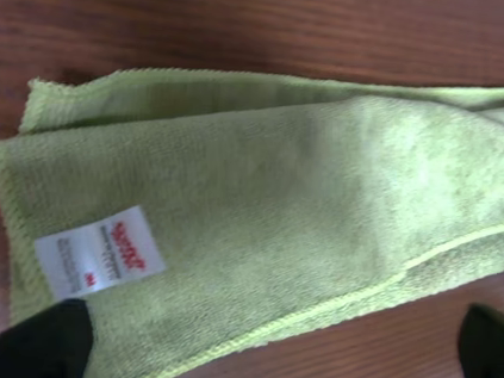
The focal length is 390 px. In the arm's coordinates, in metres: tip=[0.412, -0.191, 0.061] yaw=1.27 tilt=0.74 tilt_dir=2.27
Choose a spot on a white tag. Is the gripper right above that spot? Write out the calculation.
White tag: at (97, 255)
Where the gripper would land: (208, 294)
Error right in the image ≈ -0.038 m
Error up in the image ≈ 0.014 m
Image right, in the arm's axes = (cos(yaw), sin(yaw)) = (cos(1.27), sin(1.27)) = (0.296, 0.955)
Image up, in the arm's axes = (-sin(yaw), cos(yaw)) = (-0.955, 0.296)
Move = error right × image right + error up × image up = -0.038 × (0.296, 0.955) + 0.014 × (-0.955, 0.296) = (-0.025, -0.032) m
Goal = tip + move = (0.412, -0.191) + (-0.025, -0.032) = (0.387, -0.223) m
Distance to move = √((-0.025)² + (-0.032)²) = 0.041 m
Lined up (within 0.02 m)? 0.041 ≥ 0.02, so no
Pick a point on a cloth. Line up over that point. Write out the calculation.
Cloth: at (337, 196)
Where the gripper would land: (208, 294)
Error right in the image ≈ 0.055 m
Error up in the image ≈ 0.039 m
Image right, in the arm's axes = (cos(yaw), sin(yaw)) = (cos(1.27), sin(1.27)) = (0.296, 0.955)
Image up, in the arm's axes = (-sin(yaw), cos(yaw)) = (-0.955, 0.296)
Move = error right × image right + error up × image up = 0.055 × (0.296, 0.955) + 0.039 × (-0.955, 0.296) = (-0.021, 0.064) m
Goal = tip + move = (0.412, -0.191) + (-0.021, 0.064) = (0.391, -0.127) m
Distance to move = √((-0.021)² + 0.064²) = 0.067 m
Lined up to begin with (within 0.02 m)? 0.067 ≥ 0.02, so no
